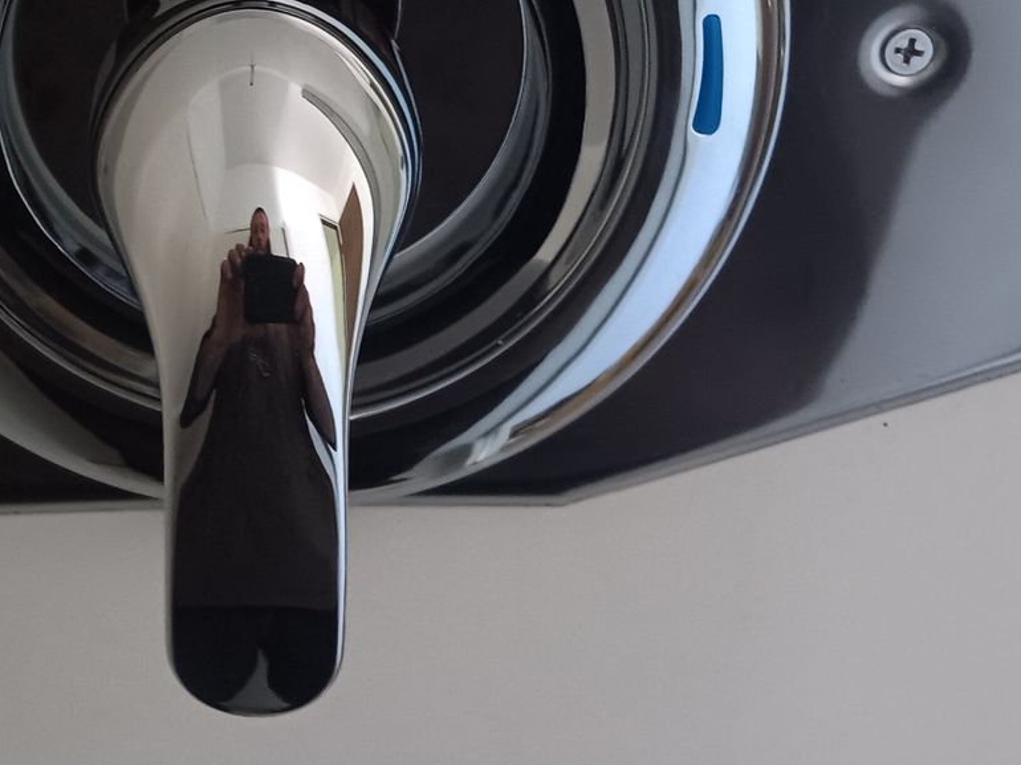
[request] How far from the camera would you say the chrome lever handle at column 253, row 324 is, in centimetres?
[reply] Somewhere near 34.2 centimetres.
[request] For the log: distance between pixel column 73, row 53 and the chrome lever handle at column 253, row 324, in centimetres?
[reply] It comes to 7.9 centimetres.
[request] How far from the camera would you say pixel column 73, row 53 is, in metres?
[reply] That's 0.401 metres.
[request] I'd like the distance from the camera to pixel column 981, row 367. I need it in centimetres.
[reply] Looks like 41.8 centimetres.
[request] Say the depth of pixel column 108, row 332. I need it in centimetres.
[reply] Somewhere near 41.2 centimetres.
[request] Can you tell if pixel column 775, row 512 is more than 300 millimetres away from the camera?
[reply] yes
